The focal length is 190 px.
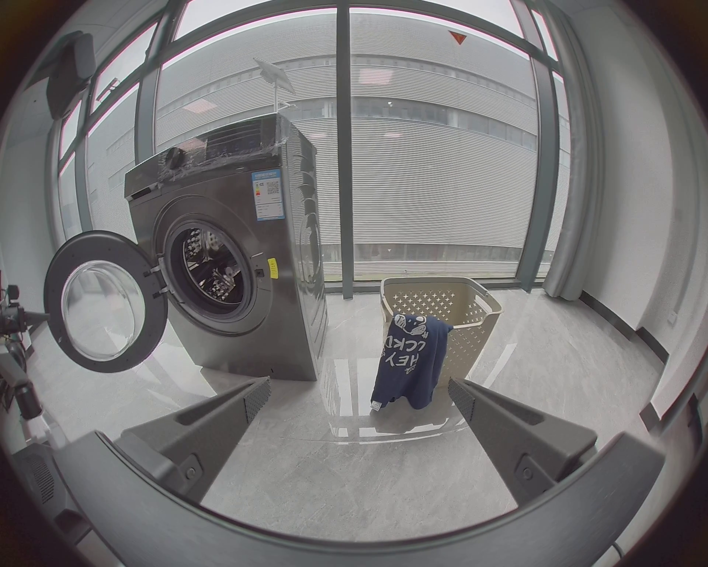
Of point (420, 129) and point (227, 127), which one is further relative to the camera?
point (420, 129)

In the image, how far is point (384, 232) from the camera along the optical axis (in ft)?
3.970

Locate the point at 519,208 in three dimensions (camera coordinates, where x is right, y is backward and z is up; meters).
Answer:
(1.261, -1.124, 0.569)

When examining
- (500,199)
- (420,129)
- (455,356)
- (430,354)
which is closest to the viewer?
(430,354)

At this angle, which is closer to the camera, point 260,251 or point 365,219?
point 260,251

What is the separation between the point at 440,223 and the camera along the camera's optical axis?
1187 mm

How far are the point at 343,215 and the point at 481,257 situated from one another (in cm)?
108.3

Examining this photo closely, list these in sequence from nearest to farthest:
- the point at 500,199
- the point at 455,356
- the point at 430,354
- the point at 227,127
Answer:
1. the point at 227,127
2. the point at 430,354
3. the point at 455,356
4. the point at 500,199

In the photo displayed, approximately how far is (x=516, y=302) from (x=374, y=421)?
1.298 meters

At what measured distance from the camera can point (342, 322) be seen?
1024 millimetres

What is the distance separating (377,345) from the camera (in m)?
0.866

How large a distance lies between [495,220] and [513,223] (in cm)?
19.4

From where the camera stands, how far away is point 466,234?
48.17 inches

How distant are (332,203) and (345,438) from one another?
3.699 ft

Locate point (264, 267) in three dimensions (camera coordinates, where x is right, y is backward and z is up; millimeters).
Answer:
(-229, -462, 39)

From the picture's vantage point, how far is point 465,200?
111.6 centimetres

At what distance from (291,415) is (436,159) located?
4.863ft

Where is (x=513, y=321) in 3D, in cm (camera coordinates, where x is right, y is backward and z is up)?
(96.9, -95.2, -23.5)

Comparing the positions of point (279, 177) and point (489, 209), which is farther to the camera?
point (489, 209)

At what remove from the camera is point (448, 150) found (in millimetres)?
975

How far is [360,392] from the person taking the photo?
0.645 meters

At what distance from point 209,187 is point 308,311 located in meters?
0.436

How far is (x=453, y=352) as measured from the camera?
1.786ft
